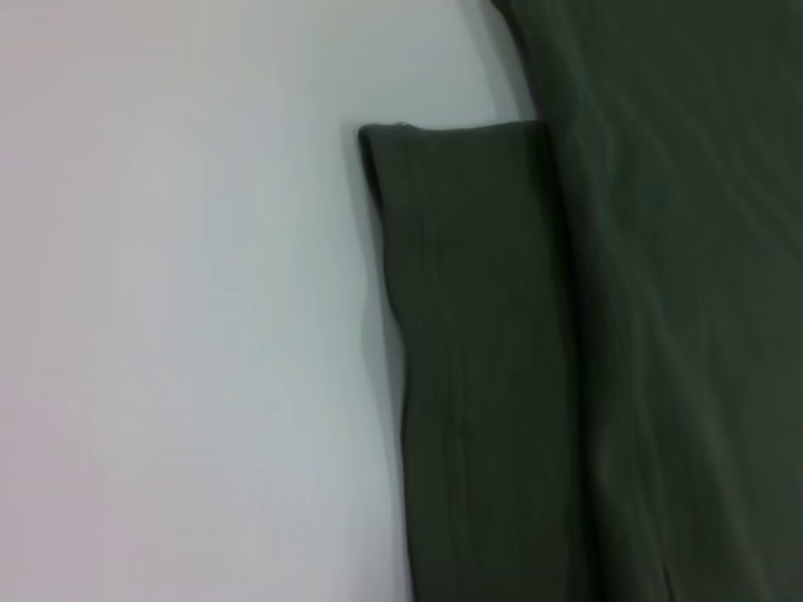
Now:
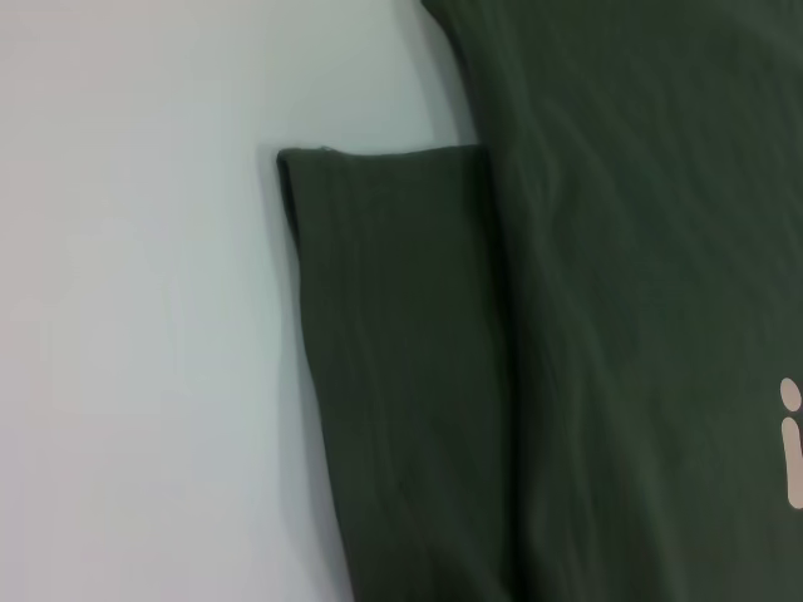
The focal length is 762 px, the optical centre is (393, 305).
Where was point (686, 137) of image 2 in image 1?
[735, 115]
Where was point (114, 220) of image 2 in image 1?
[223, 185]
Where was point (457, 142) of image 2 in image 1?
[518, 118]
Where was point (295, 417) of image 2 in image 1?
[380, 359]
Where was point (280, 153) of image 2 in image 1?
[361, 129]
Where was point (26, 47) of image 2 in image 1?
[144, 35]
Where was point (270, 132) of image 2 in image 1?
[351, 109]
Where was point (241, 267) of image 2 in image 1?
[330, 228]
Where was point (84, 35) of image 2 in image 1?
[191, 25]
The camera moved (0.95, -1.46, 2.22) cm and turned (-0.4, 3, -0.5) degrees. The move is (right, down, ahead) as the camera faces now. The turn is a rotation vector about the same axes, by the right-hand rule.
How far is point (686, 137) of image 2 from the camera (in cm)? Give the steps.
Same point in image 1: (735, 115)
Lens distortion: small
Corrected for the turn = (735, 115) rotated by (0.4, -3, 0.5) degrees = (690, 116)
Parallax in y = 116 - 137 = -21 px
Pixels from centre = 116 - 305 = -189 px
Depth = (focal length * move down - pixels from centre * move ahead) / parallax = (762 * (-1.46) - (-189) * 2.22) / (-21) = (-1112.52 - (-419.58)) / (-21) = -692.94 / (-21) = 33.0 cm
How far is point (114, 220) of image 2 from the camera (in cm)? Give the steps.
Same point in image 1: (223, 185)
Lens distortion: small
Corrected for the turn = (223, 185) rotated by (0.4, -3, 0.5) degrees = (181, 176)
Parallax in x = 181 - 114 = 67 px
Pixels from centre = 181 - 393 = -212 px
Depth = (focal length * move right - pixels from centre * move ahead) / parallax = (762 * 0.95 - (-212) * 2.22) / 67 = (723.9 - (-470.64)) / 67 = 1194.54 / 67 = 17.8 cm
